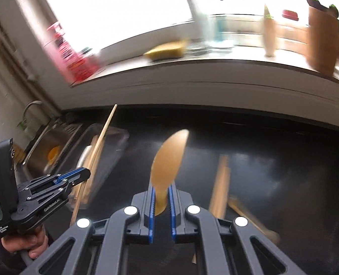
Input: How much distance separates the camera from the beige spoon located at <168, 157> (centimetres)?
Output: 11.0 cm.
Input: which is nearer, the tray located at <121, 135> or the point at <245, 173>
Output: The point at <245, 173>.
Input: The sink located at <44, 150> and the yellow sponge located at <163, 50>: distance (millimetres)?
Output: 985 mm.
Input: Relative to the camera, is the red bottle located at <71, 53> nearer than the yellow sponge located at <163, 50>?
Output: No.
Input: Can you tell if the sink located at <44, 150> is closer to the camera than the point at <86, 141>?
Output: No.
